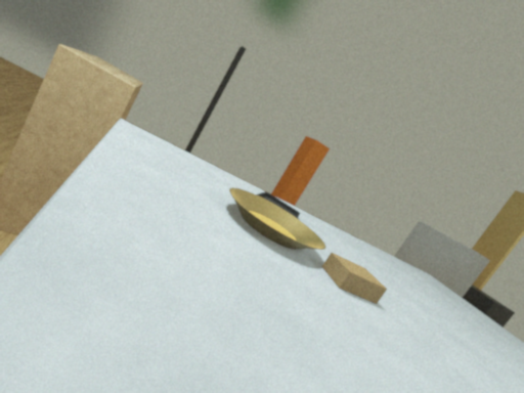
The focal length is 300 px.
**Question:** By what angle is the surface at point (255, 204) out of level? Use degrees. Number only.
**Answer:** 31

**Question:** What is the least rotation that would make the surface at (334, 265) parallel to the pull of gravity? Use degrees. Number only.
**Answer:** 1

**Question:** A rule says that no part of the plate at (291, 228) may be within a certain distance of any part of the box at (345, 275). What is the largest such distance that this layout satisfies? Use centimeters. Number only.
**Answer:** 0.9

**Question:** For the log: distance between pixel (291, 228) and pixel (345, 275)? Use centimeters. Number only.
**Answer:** 13.6

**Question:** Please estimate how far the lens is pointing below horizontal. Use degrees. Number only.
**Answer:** 9

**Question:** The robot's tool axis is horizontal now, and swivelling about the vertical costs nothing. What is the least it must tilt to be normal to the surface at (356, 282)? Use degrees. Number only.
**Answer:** 1

